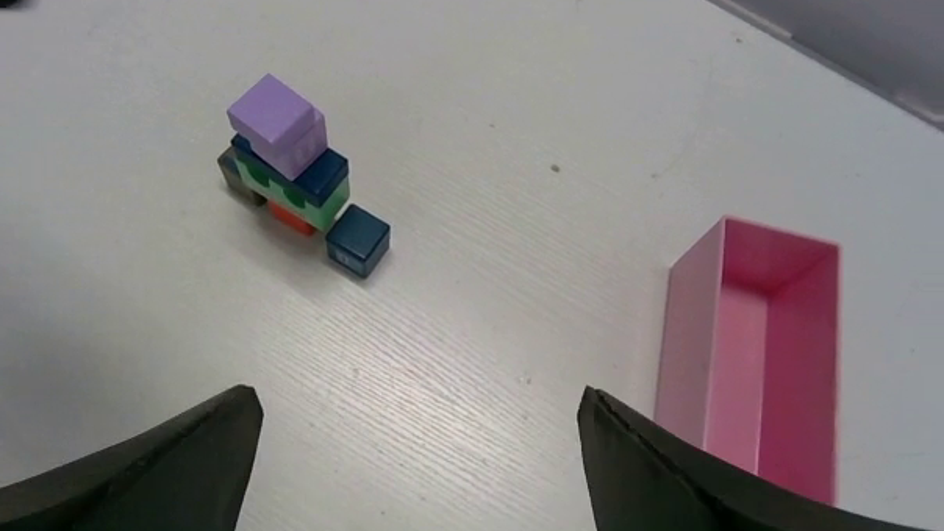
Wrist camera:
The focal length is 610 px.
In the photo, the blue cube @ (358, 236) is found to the left of the gripper.
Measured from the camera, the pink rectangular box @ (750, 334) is 410 mm away.
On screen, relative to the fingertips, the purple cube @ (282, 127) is higher.
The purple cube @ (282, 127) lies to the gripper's left.
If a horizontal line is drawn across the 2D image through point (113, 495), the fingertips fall above it.
